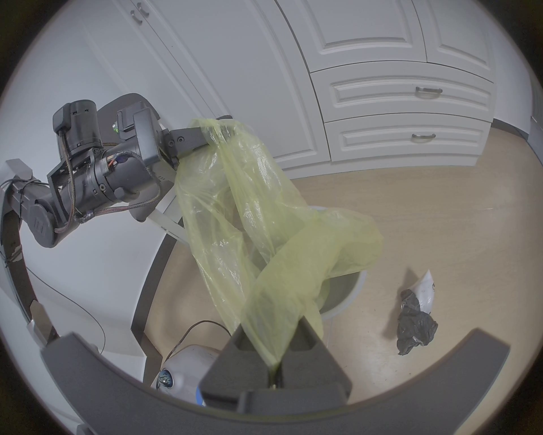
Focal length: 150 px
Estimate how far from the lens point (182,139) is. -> The range from the camera to point (182,139) is 4.7 in.
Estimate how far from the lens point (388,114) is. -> The range from the camera to point (388,114) is 14.1 in.
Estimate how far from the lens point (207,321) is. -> The range from the camera to point (207,321) is 19.7 in.
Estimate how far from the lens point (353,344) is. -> The range from the camera to point (353,344) is 11.3 in.
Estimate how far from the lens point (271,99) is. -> The range from the camera to point (271,99) is 17.0 in.
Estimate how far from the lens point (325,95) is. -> The range from the camera to point (325,95) is 14.9 in.
